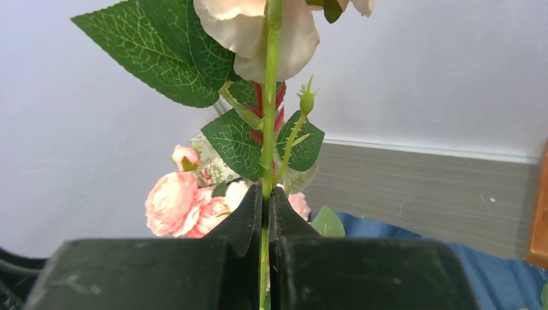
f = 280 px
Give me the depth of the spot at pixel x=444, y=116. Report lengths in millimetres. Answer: About 627 mm.
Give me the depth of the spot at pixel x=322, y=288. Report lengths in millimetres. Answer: About 31 mm.
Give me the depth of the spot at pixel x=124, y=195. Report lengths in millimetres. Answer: About 755 mm.
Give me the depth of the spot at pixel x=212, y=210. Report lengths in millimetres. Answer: About 304 mm.
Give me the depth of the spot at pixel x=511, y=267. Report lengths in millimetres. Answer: About 488 mm.
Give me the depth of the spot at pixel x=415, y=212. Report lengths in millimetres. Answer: About 615 mm.
